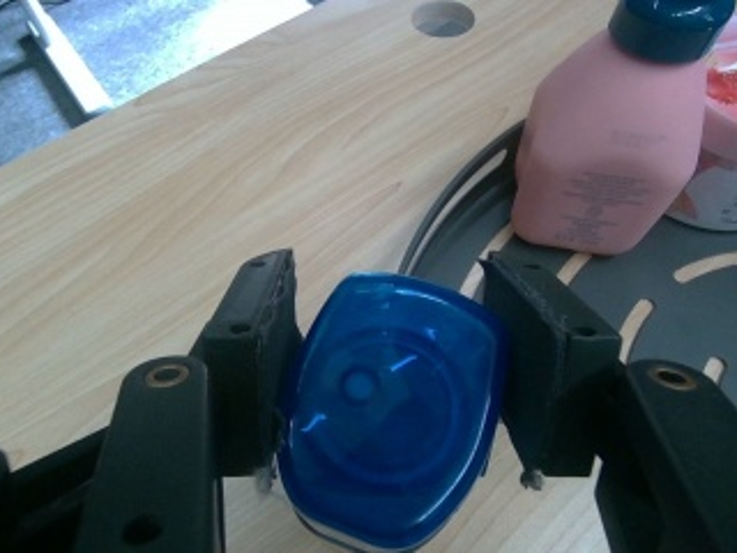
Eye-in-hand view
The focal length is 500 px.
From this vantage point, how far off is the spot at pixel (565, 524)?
8.5 in
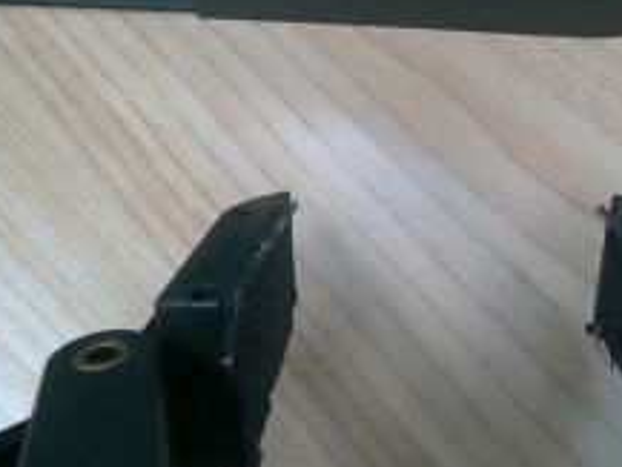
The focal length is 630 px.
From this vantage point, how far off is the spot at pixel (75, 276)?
4.9 in
